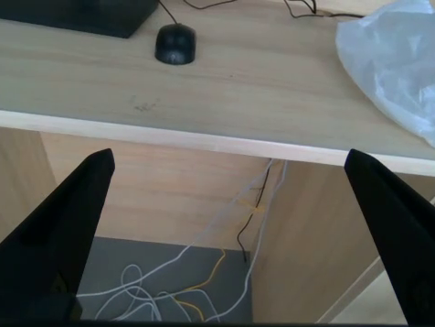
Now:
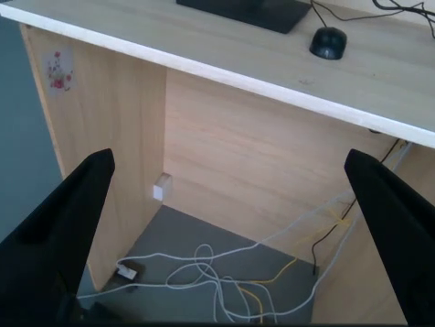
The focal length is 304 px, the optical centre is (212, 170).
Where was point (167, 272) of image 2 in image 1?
[94, 308]
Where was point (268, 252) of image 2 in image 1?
[198, 252]
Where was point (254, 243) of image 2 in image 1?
[183, 247]
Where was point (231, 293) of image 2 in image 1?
[169, 309]
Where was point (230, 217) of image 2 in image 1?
[151, 229]
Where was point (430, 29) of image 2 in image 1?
[287, 7]
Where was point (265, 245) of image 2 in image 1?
[194, 246]
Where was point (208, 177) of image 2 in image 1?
[115, 194]
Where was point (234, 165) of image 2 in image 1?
[138, 177]
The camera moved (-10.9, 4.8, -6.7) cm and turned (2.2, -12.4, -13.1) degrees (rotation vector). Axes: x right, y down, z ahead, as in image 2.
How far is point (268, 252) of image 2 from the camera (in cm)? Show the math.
In image 1: (198, 252)
Lens distortion: small
With the camera's turn undone = (198, 252) rotated by (-2.2, 12.4, 13.1) degrees = (244, 267)
Parallax in x = 244 - 268 = -24 px
Pixels from centre = 244 - 212 = 32 px
Depth = (focal length * move right - pixels from centre * move ahead) / parallax = (304 * (-10.9) - 32 * (-6.7)) / (-24) = (-3313.6 - (-214.4)) / (-24) = -3099.2 / (-24) = 129.1 cm
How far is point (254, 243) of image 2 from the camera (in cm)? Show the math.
In image 1: (183, 247)
Lens distortion: small
With the camera's turn undone = (183, 247) rotated by (-2.2, 12.4, 13.1) degrees = (230, 258)
Parallax in x = 230 - 254 = -24 px
Pixels from centre = 230 - 212 = 18 px
Depth = (focal length * move right - pixels from centre * move ahead) / parallax = (304 * (-10.9) - 18 * (-6.7)) / (-24) = (-3313.6 - (-120.6)) / (-24) = -3193 / (-24) = 133.0 cm
